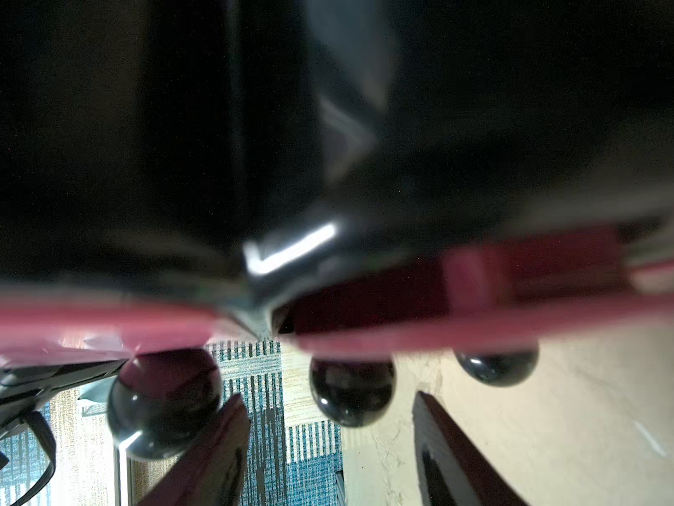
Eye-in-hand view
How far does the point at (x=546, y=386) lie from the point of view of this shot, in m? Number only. 0.13
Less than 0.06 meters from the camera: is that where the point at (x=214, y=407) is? no
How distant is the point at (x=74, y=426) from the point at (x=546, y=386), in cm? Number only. 71
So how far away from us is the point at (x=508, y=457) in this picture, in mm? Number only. 158
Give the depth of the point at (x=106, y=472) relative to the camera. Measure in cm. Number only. 50
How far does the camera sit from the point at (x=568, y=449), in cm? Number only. 13
